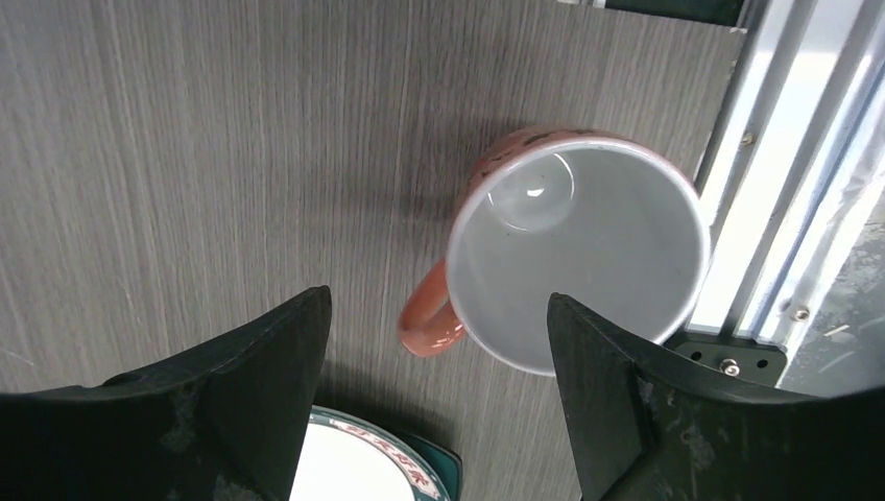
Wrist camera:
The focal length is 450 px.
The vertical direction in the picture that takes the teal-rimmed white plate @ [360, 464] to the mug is up.
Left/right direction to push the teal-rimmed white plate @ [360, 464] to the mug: right.
